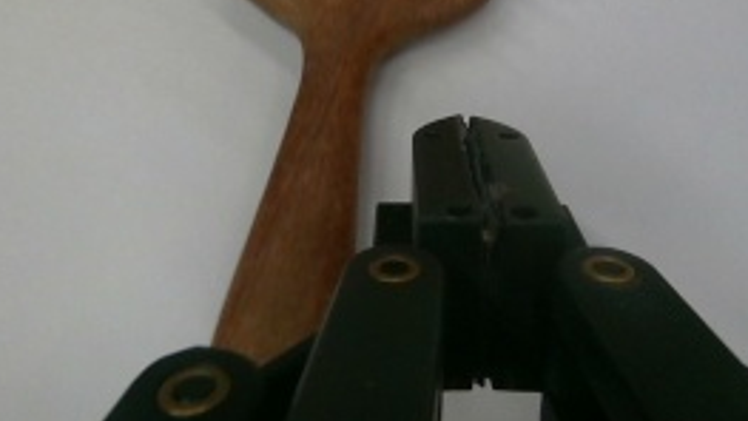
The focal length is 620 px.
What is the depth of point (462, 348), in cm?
7.8
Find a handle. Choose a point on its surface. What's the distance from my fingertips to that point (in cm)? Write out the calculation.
Where the fingertips would meet: pixel (451, 174), depth ≈ 11.2 cm
Handle: pixel (297, 254), depth ≈ 12.8 cm
Ahead = object depth - fingertip depth = 12.8 - 11.2 = 1.6 cm
Right of the fingertips ≈ -3.1 cm
Down from the fingertips ≈ 1.7 cm
Straight-line distance = √(ahead² + right² + down²) = √(1.6² + (-3.1)² + 1.7²) = 3.9 cm
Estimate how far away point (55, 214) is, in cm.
15.4
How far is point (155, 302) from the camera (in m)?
0.147
